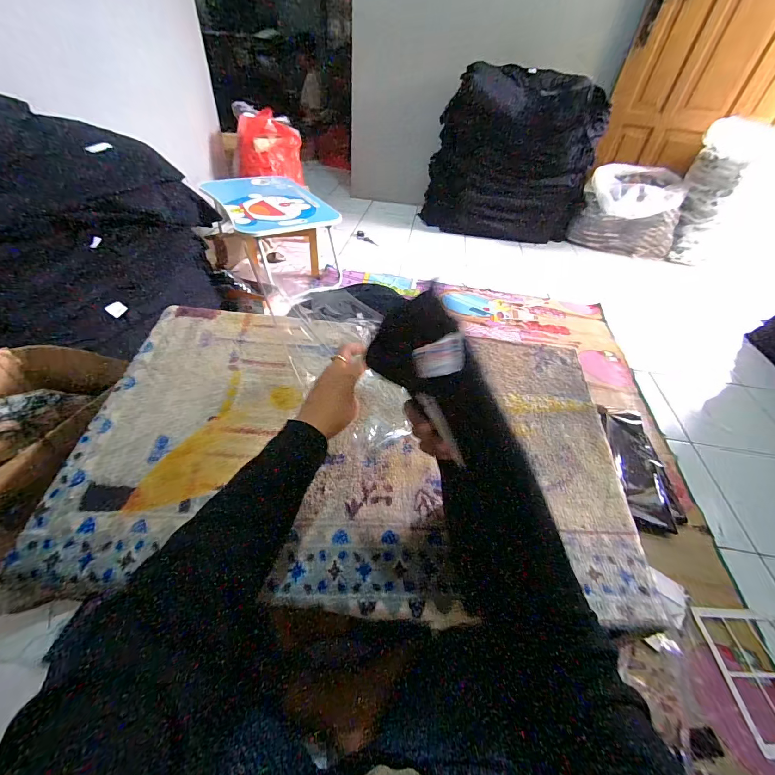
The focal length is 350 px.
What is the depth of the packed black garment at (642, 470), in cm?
91.2
